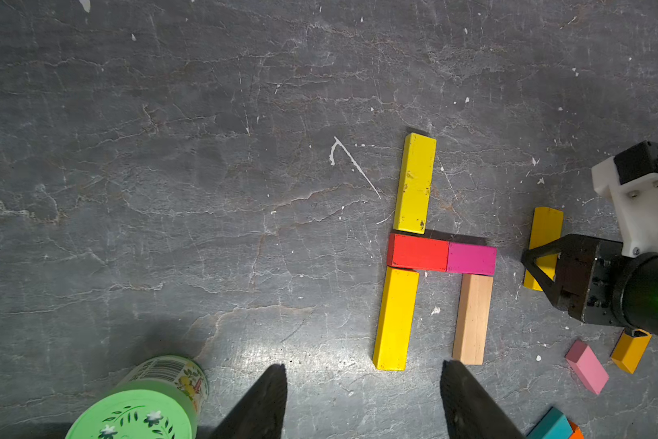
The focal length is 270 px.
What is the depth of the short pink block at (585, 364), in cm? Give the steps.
Actual size ≈ 6.4 cm
Edge pixels: (572, 345), (602, 389)
Size in the image = √((602 − 572)² + (389 − 345)²) = 53 px
Depth = focal length × actual size ÷ size in the image = 270 × 6.4 ÷ 53 = 32.6 cm
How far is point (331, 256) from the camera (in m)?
0.253
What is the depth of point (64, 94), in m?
0.194
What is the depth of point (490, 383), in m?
0.307
